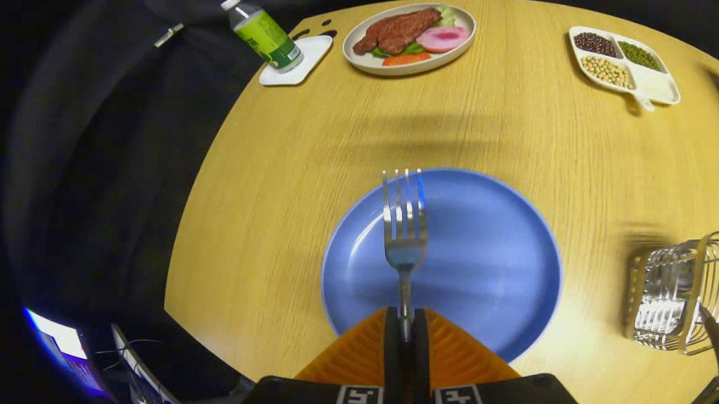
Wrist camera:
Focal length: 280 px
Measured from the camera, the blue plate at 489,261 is 20.8 centimetres away.
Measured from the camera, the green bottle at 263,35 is 36.1 centimetres away.
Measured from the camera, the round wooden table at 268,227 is 34.0 centimetres away.
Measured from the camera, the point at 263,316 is 29.6 centimetres away.
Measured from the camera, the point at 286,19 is 60.6 centimetres away.
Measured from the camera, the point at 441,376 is 7.5 centimetres away.
